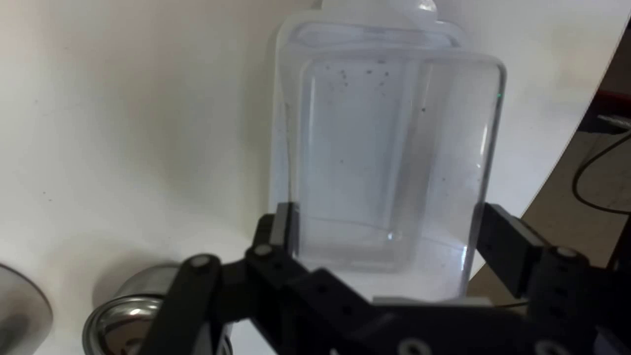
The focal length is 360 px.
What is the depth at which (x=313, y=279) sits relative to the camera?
0.096 meters

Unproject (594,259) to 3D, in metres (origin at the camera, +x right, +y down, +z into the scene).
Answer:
(0.935, 0.272, 1.219)

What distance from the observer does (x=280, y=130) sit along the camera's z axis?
21.7cm

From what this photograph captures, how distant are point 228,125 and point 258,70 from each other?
0.124 feet

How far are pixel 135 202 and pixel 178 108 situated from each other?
7.2 cm

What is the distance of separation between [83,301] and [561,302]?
30.3 centimetres

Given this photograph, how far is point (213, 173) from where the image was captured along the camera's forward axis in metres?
0.231

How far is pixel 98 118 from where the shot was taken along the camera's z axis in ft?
0.715

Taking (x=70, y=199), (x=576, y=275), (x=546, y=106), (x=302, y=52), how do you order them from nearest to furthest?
(x=576, y=275) → (x=302, y=52) → (x=546, y=106) → (x=70, y=199)

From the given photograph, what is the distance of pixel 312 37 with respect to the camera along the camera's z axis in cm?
19.3

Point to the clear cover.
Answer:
(394, 148)

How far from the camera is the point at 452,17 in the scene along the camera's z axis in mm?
197

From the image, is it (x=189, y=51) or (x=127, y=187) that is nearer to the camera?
(x=189, y=51)

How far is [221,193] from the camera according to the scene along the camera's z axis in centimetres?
23.7

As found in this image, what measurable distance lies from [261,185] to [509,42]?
16.7cm

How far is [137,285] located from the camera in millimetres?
241

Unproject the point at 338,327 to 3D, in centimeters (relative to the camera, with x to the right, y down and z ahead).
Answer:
(0.5, 3.3, 8.1)

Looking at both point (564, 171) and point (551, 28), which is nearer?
point (551, 28)
